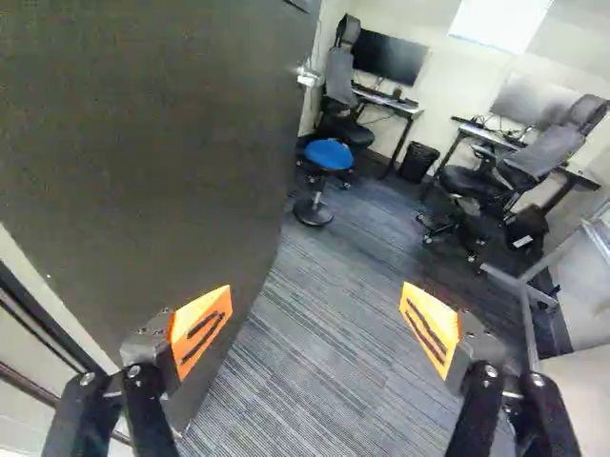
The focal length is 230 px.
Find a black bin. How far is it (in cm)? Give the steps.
Position in the image: (417, 162)
Endpoints: (404, 157), (428, 168)
Size in pixels = √((428 − 404)² + (168 − 157)²) = 26 px
True size ≈ 31.0 cm
Distance from the camera = focal length × true size ÷ size in pixels = 230 × 31.0 ÷ 26 = 274.2 cm
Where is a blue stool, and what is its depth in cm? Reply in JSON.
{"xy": [328, 154], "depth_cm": 142.7}
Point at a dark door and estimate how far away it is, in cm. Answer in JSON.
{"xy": [162, 143], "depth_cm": 27.6}
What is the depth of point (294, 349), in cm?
104.6
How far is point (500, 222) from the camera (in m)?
2.492
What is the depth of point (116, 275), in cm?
27.7
